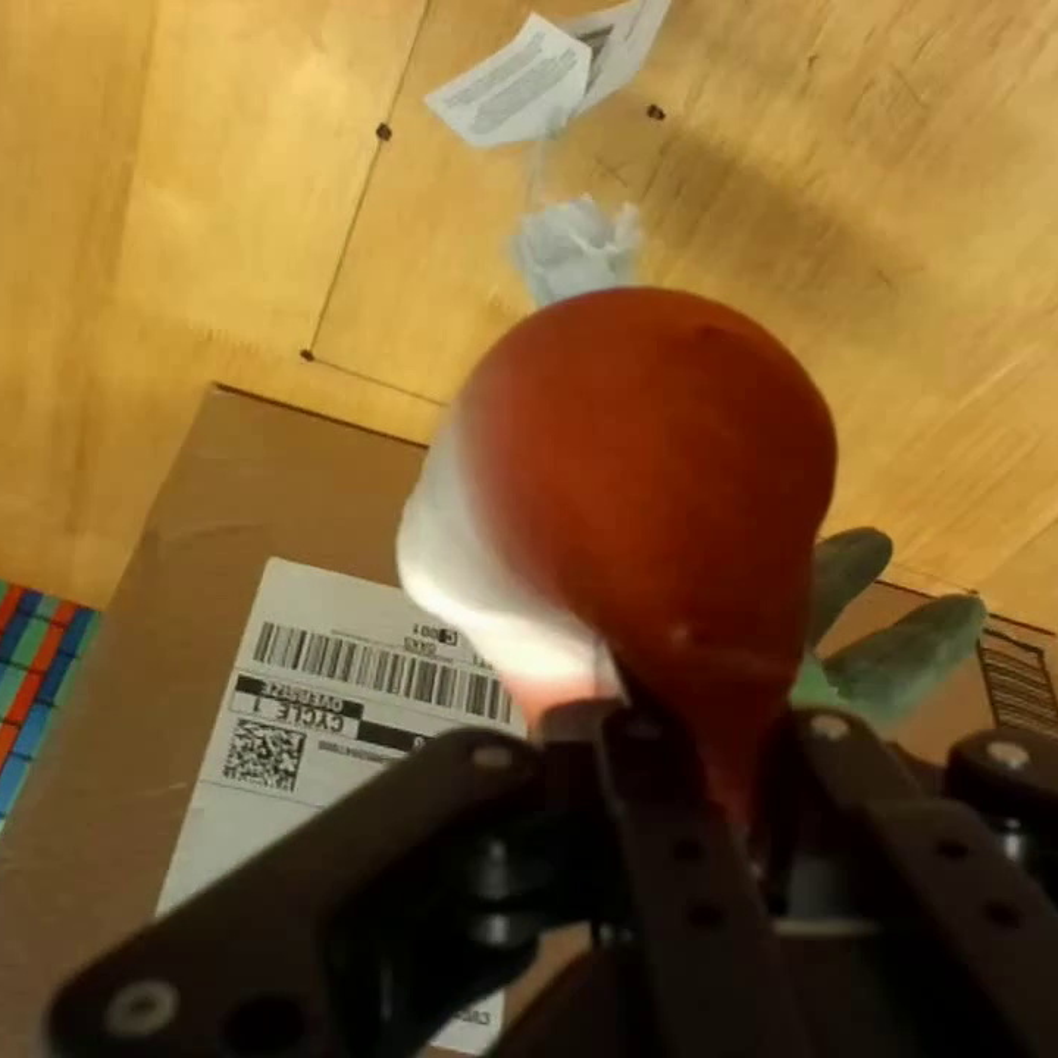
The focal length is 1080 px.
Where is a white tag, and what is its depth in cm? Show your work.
Location: (510, 100)
Edge pixels: (491, 56), (550, 131)
Span in pixels = √((550 − 491)² + (131 − 56)²) = 95 px
Actual span ≈ 2.8 cm
Distance = focal length × actual span / span in pixels = 1080 × 2.8 / 95 = 31.8 cm
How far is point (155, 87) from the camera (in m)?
0.355
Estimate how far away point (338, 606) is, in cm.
38.8
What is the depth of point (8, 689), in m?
0.781
